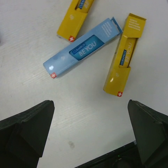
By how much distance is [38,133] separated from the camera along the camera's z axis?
0.111m

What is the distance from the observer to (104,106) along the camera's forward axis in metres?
0.315

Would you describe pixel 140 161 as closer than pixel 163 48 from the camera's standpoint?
No

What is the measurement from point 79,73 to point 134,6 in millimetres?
188

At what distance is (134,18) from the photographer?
0.851ft

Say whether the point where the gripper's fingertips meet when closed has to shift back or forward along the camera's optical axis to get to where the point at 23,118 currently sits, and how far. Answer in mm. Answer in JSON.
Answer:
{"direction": "back", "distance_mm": 55}

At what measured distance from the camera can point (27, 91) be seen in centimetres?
31.4

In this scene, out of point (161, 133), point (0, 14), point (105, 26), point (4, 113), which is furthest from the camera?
point (4, 113)

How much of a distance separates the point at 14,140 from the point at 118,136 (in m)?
0.289

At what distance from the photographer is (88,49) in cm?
27.8

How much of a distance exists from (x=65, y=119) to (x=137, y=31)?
9.57 inches

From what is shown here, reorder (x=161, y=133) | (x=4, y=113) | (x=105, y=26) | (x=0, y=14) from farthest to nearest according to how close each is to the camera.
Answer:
(x=4, y=113)
(x=0, y=14)
(x=105, y=26)
(x=161, y=133)

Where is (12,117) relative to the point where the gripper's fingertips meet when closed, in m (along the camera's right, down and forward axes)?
(-0.054, 0.005, -0.051)

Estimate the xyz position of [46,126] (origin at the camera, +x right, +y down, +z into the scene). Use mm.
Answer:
(-35, 40, 131)

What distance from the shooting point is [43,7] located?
11.52 inches

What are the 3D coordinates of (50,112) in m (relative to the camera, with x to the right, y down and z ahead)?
(-0.034, 0.030, 0.144)

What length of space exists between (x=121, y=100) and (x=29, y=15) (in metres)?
0.272

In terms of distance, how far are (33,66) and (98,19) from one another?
6.89 inches

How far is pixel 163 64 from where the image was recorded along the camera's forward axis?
302 mm

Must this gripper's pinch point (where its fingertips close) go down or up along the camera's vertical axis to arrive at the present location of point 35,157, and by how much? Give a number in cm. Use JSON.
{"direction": "down", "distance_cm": 3.9}

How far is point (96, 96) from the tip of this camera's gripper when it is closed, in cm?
16.5

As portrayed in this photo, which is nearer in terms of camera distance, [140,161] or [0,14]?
[0,14]

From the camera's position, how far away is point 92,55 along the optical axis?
0.302m

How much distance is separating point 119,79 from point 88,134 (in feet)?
0.496

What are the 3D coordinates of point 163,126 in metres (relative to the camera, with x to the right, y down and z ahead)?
(0.046, 0.024, 0.076)

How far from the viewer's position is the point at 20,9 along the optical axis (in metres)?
0.294

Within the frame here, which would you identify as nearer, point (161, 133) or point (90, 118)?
point (161, 133)
